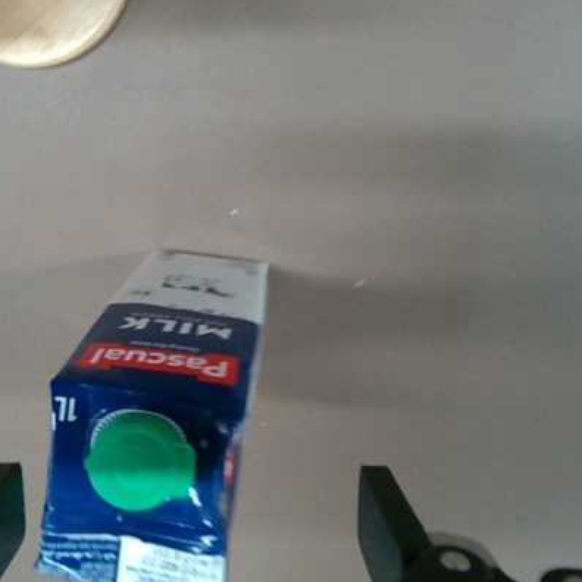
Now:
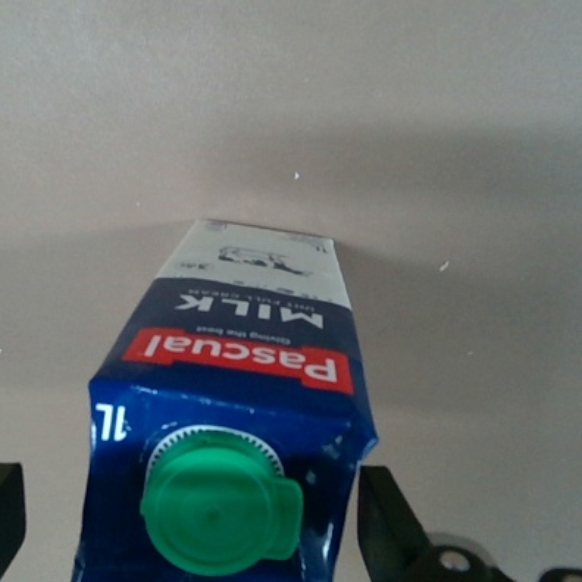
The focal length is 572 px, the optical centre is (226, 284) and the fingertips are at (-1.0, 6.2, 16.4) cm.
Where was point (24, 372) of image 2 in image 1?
[14, 382]
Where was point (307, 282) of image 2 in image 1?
[229, 303]
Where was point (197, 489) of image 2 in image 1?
[123, 452]
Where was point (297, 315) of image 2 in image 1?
[210, 329]
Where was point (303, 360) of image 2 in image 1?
[204, 363]
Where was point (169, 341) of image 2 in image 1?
[109, 352]
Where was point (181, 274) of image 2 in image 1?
[129, 299]
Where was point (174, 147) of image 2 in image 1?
[132, 191]
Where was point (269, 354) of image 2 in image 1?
[180, 359]
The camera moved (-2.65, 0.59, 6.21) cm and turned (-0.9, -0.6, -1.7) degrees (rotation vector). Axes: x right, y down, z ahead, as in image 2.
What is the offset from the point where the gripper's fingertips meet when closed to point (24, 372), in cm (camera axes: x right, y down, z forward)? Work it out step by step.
In image 1: (14, 382)
Lens distortion: small
With the camera's turn undone = (14, 382) rotated by (0.9, 0.6, 1.7) degrees = (19, 366)
Shift in y = 366 - 372 = -6 px, too small to triangulate
Estimated depth ≈ 35.0 cm
Right of the camera = (x - centre x) * depth / focal length = (24 - 226) * 35.0 / 572 = -12.4 cm
Down from the camera = (y - centre y) * depth / focal length = (372 - 284) * 35.0 / 572 = 5.4 cm
From the fingertips = (right, down, depth) - fingertips = (-12.4, 5.4, 35.0) - (-1.0, 6.2, 16.4) = (-11.4, -0.8, 18.6) cm
Would closing now pinch that exact spot? no
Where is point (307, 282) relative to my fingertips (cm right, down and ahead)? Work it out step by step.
In image 1: (229, 303)
Lens distortion: small
With the camera's turn undone = (229, 303) rotated by (0.9, 0.6, 1.7) degrees = (235, 294)
Shift in x = 235 - 307 = -72 px
Pixels from centre = 235 - 226 = 9 px
Depth = (focal length * move right - pixels from centre * move ahead) / shift = (572 * (-2.65) - 9 * 6.21) / (-72) = (-1515.8 - 55.89) / (-72) = -1571.69 / (-72) = 21.8 cm
Right of the camera = (x - centre x) * depth / focal length = (307 - 226) * 21.8 / 572 = 3.1 cm
Down from the camera = (y - centre y) * depth / focal length = (282 - 284) * 21.8 / 572 = -0.1 cm
From the fingertips = (right, down, depth) - fingertips = (3.1, -0.1, 21.8) - (-1.0, 6.2, 16.4) = (4.1, -6.3, 5.4) cm
Would closing now pinch that exact spot? no
